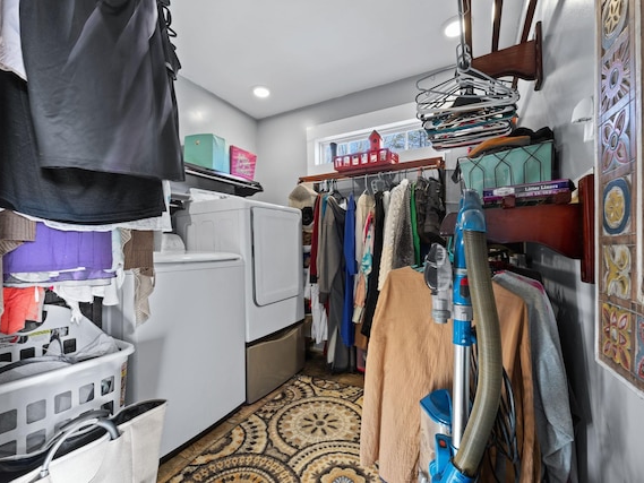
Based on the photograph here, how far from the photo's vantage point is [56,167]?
0.66 meters

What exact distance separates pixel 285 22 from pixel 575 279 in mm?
2060

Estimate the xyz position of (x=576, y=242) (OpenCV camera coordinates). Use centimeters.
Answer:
(52, 0, 55)

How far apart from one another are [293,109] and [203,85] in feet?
2.93

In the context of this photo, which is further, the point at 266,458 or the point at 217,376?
the point at 217,376

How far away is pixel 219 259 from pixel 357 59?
6.12 ft

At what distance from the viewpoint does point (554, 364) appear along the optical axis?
0.64 meters

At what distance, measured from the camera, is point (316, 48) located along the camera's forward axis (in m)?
2.00

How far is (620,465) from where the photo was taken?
1.75 ft

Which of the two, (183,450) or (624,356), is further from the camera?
(183,450)

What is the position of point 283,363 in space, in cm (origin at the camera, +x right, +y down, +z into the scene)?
(-30, 94, 206)

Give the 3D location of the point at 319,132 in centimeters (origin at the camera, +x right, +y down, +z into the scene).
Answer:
(-2, -110, 273)

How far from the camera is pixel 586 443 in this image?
2.25 feet

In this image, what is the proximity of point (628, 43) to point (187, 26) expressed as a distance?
7.35 ft

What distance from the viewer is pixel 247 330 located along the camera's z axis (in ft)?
5.93

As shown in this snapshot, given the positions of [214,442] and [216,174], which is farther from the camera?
[216,174]

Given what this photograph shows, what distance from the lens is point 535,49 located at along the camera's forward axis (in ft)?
3.61

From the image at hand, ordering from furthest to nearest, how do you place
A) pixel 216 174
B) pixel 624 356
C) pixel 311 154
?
1. pixel 311 154
2. pixel 216 174
3. pixel 624 356

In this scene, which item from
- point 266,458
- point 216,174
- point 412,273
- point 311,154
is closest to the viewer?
point 412,273

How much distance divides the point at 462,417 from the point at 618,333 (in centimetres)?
34

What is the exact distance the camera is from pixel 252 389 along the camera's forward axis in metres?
1.81

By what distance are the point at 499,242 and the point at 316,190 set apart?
2.15 metres

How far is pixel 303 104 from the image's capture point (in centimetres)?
279
